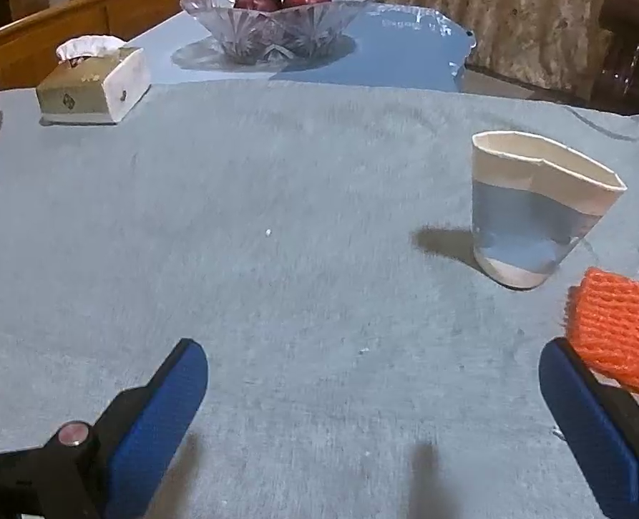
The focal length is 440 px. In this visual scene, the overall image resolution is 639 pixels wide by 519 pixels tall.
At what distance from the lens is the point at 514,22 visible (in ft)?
5.680

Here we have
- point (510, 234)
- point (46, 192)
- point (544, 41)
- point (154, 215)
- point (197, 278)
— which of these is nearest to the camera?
point (510, 234)

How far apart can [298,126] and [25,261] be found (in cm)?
25.4

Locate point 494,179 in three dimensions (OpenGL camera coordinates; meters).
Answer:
(0.088, 0.040, -0.207)

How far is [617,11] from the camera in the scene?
837 millimetres

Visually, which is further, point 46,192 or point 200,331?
point 46,192

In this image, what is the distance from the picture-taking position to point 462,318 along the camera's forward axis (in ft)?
0.723

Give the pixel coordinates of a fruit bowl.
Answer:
(280, 25)

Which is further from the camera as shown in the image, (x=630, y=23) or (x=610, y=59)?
(x=610, y=59)

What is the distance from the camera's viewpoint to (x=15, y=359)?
204mm

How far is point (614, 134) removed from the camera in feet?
1.142

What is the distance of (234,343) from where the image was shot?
216mm

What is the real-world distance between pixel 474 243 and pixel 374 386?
101mm

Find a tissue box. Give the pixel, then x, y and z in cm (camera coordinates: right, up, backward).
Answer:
[96, 86], at (-23.3, 16.9, -38.2)

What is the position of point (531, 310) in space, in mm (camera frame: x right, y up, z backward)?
(115, -29, -220)

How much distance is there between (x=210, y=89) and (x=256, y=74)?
0.264 ft

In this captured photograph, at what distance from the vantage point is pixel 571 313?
0.215 meters

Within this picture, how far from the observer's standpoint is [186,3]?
492 millimetres

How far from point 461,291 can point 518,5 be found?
2.061 metres
